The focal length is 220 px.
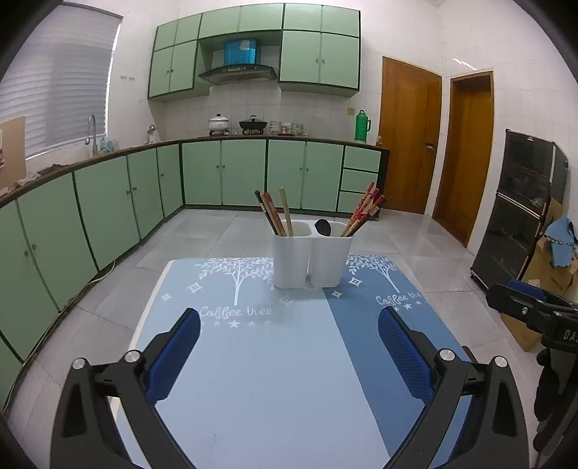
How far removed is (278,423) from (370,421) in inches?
4.64

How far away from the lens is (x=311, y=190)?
2142 millimetres

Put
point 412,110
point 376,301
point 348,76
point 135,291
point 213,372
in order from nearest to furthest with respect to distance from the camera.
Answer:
point 213,372, point 376,301, point 135,291, point 348,76, point 412,110

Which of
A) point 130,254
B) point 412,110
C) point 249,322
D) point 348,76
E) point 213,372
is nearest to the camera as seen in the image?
point 213,372

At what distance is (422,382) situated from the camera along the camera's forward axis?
6.4cm

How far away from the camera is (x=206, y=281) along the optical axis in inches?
17.53

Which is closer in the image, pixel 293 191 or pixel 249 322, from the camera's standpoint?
pixel 249 322

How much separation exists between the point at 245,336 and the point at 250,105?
262.7cm

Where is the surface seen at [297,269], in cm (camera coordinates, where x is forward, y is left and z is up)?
(42.1, -1.6, -4.7)

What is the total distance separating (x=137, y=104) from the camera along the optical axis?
1.650 m

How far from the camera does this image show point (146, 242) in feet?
5.155

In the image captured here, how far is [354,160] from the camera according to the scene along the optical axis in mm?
1956

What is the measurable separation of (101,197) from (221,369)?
143.7cm

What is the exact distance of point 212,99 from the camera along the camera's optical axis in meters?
2.172

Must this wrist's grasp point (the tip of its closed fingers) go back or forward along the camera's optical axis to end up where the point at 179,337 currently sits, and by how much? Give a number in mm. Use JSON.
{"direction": "back", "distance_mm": 43}

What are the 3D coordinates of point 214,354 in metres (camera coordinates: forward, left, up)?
(0.292, 0.113, -0.166)

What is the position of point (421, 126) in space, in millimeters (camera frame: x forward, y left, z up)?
(2151, -1683, 1511)

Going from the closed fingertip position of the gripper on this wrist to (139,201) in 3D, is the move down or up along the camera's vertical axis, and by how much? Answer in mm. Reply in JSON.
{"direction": "up", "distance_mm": 382}

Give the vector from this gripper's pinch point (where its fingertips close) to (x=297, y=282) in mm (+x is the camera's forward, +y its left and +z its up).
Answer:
(310, -18, -41)

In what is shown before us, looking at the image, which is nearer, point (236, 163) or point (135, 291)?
point (135, 291)

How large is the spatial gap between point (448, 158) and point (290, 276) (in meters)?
2.939

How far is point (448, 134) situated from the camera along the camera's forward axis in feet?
6.609

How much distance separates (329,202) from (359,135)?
76.3 centimetres

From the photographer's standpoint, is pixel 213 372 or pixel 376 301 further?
pixel 376 301

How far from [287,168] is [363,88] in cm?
142.7

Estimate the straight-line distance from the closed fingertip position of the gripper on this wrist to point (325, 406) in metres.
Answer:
0.208

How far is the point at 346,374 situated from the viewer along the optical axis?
0.274 m
